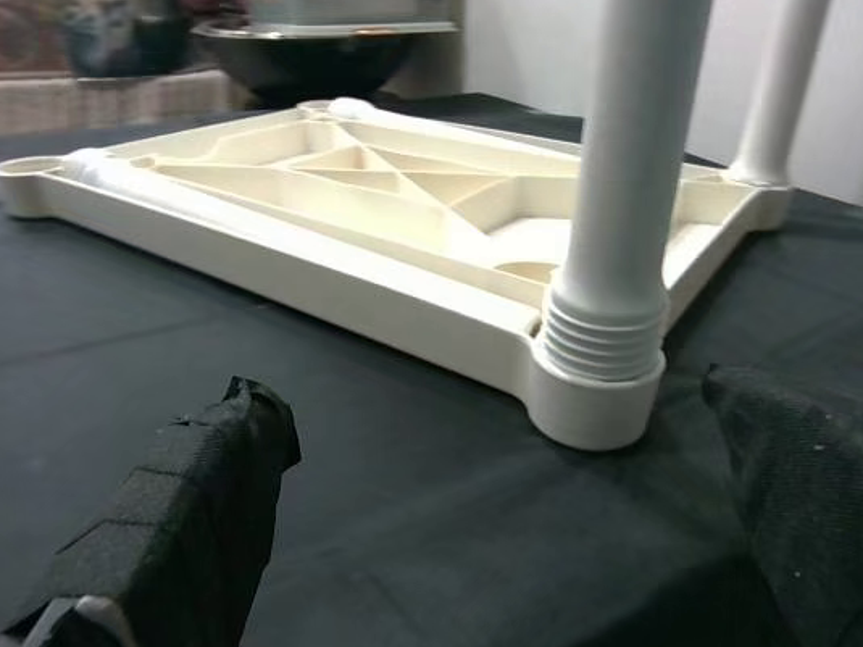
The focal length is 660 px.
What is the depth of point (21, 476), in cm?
26.5
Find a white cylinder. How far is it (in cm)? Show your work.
Position in the image: (762, 162)
Edge pixels: (763, 58), (810, 69)
Size in pixels = sqrt((810 - 763)^2 + (69 - 58)^2) = 48 px
Actual size: about 3.5 cm
Depth = focal length * actual size / size in pixels = 660 * 3.5 / 48 = 48.1 cm
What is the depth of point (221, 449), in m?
0.08
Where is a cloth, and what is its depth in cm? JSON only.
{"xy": [468, 570], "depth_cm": 22.4}
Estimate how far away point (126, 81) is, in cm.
116.2
